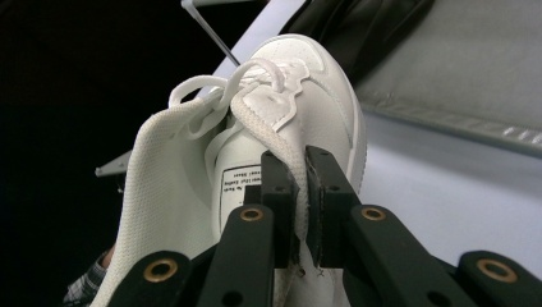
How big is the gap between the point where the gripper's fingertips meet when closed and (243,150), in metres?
0.037

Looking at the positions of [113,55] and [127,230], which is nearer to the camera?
[127,230]

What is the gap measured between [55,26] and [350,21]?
1.056m

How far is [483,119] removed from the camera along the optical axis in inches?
11.26

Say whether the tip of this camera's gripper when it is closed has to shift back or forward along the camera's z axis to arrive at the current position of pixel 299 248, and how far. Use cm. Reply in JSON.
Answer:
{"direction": "back", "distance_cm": 2.0}

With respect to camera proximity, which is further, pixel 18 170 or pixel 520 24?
pixel 18 170

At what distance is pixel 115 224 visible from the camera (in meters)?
1.304

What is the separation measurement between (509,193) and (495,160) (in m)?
0.035

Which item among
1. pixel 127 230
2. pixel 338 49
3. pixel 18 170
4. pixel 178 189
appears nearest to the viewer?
pixel 127 230

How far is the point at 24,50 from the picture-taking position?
941 mm

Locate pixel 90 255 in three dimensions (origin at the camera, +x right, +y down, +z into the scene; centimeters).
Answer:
(-81.6, 46.2, 124.7)

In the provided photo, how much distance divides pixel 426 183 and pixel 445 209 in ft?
0.104

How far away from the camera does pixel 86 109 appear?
43.90 inches

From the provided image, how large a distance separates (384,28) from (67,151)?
1.227 m

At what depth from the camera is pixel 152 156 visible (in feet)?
0.383

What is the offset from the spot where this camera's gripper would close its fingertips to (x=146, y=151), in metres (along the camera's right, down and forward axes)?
(-0.059, -0.007, 0.001)

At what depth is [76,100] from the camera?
1.083 metres

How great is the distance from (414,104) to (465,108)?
0.174 ft

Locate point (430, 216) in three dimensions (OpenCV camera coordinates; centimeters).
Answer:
(15.7, 6.3, 27.2)

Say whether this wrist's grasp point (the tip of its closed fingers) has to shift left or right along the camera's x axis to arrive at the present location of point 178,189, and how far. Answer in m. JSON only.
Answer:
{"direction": "left", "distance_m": 0.055}

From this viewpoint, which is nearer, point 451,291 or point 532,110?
point 451,291

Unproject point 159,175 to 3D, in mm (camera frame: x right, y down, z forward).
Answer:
(-49, 10, 123)

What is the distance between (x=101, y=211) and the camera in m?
1.248

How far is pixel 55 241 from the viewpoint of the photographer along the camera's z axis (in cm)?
114.3

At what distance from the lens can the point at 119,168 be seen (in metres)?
0.392

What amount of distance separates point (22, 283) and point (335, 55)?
142.5 centimetres

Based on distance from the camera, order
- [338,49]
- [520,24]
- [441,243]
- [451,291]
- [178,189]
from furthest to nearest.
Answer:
[338,49] → [520,24] → [441,243] → [178,189] → [451,291]
